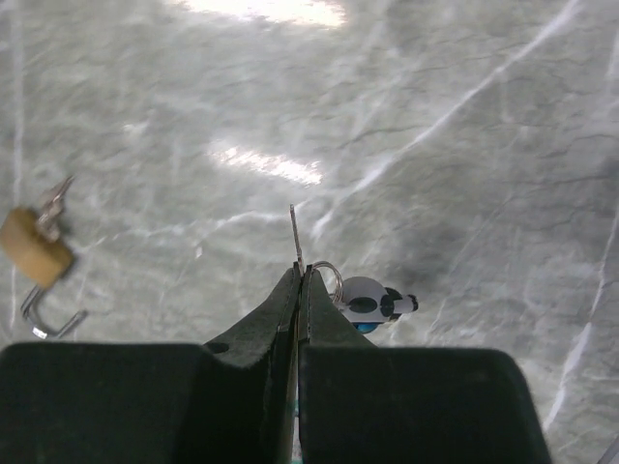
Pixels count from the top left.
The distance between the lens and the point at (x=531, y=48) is 0.143 m.
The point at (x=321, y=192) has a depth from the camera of 0.200 m.
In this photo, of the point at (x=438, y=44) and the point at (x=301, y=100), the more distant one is the point at (x=301, y=100).
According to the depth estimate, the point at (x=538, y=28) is 0.140 m from the camera.
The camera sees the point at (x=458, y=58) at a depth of 0.153 m.
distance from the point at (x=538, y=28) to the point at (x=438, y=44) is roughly 0.036 m
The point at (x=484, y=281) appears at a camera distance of 0.190 m.
